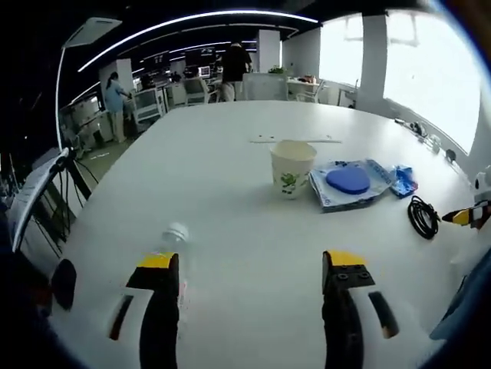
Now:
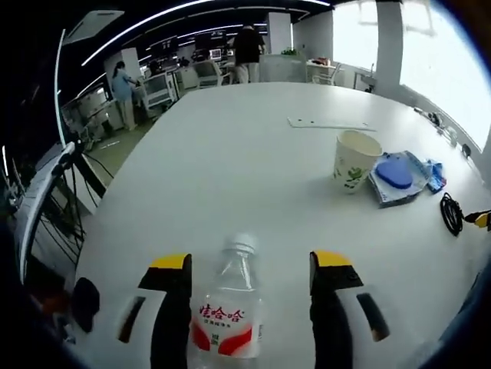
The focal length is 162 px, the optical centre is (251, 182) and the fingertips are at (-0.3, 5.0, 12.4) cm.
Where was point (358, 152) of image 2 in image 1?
[287, 159]
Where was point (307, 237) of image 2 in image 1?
[246, 240]
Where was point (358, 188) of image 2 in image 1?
[299, 194]
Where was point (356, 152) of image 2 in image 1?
[285, 159]
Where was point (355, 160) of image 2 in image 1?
[286, 166]
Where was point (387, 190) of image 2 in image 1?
[332, 195]
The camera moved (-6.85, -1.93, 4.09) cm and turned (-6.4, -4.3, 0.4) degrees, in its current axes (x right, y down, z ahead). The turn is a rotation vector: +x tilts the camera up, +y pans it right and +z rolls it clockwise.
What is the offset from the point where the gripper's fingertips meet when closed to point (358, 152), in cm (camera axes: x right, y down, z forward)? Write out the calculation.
Same point in image 1: (287, 159)
Lens distortion: too large to triangulate
Depth ≈ 16.4 cm
Right of the camera ≈ 13.1 cm
Down from the camera ≈ -3.6 cm
Offset = (right, down, depth) - fingertips = (13.1, -3.6, 16.4) - (-0.3, 5.0, 12.4) = (13.4, -8.6, 4.0) cm
Would closing now pinch that exact spot? no
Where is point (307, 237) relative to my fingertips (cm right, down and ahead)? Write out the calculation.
Same point in image 1: (246, 240)
Lens distortion: too large to triangulate
Depth ≈ 18.1 cm
Right of the camera ≈ 6.8 cm
Down from the camera ≈ 6.7 cm
Offset = (right, down, depth) - fingertips = (6.8, 6.7, 18.1) - (-0.3, 5.0, 12.4) = (7.1, 1.7, 5.7) cm
Would closing now pinch that exact spot? no
